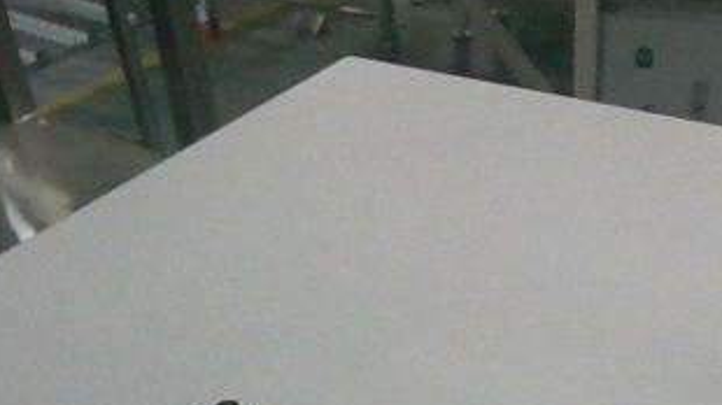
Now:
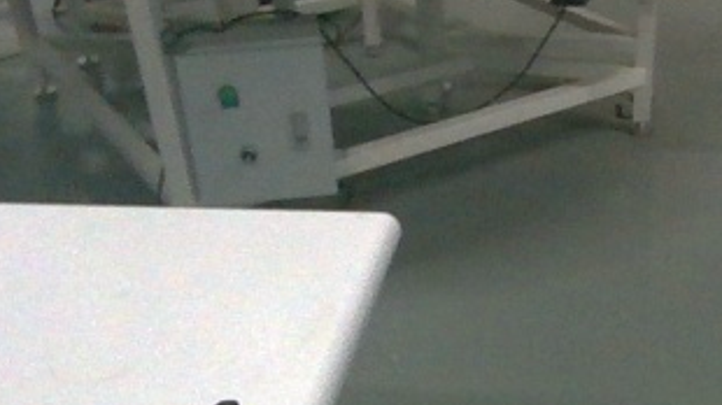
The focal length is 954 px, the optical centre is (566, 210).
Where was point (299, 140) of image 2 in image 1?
[697, 109]
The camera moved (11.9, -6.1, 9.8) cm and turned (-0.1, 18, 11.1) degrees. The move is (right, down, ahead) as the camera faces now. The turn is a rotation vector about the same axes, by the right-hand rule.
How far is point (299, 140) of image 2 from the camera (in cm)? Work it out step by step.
Match in image 1: (697, 109)
Lens distortion: small
With the camera's turn undone = (697, 109) rotated by (0.1, -18, -11.1) degrees = (374, 112)
Disparity in x = 374 - 299 = 75 px
Pixels from centre = 374 - 566 = -192 px
Depth = (focal length × move right - pixels from centre × move ahead) / disparity = (954 × 11.9 - (-192) × 9.8) / 75 = (11352.6 - (-1881.6)) / 75 = 13234.2 / 75 = 176.5 cm
